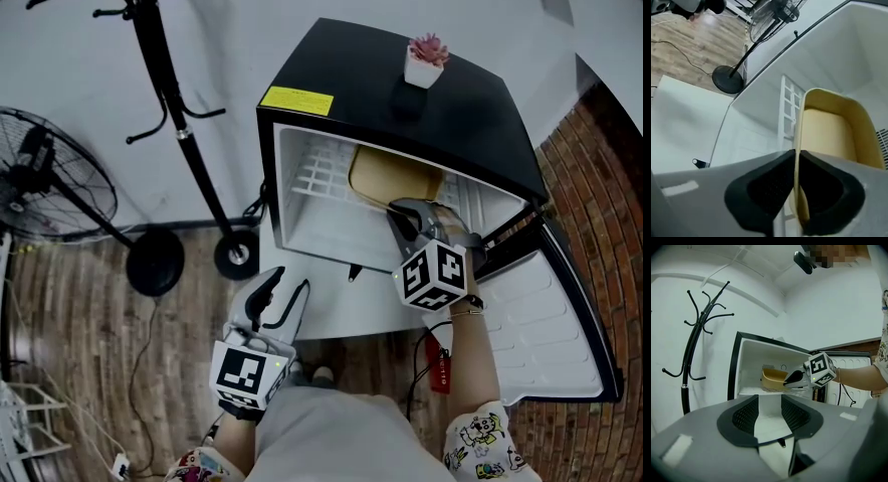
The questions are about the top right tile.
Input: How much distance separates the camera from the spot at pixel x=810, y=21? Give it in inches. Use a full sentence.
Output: The spot at pixel x=810, y=21 lies at roughly 29 inches from the camera.
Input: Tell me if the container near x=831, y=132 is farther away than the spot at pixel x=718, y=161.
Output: no
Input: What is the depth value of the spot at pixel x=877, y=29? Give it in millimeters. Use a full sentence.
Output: The spot at pixel x=877, y=29 is at a depth of 68 millimeters.
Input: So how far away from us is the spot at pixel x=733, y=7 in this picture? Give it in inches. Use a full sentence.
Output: The range from the camera to the spot at pixel x=733, y=7 is 77 inches.
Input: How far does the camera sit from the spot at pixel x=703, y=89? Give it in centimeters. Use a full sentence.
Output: The depth of the spot at pixel x=703, y=89 is 38 centimeters.
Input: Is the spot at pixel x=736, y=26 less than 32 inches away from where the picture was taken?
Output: no
